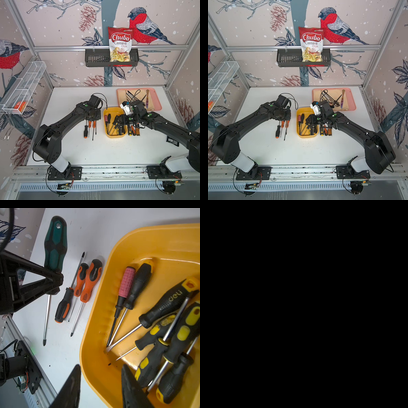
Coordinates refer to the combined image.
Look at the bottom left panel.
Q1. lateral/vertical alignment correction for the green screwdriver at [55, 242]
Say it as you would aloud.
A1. left by six centimetres; up by nine centimetres

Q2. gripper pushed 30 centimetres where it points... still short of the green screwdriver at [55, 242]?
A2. no

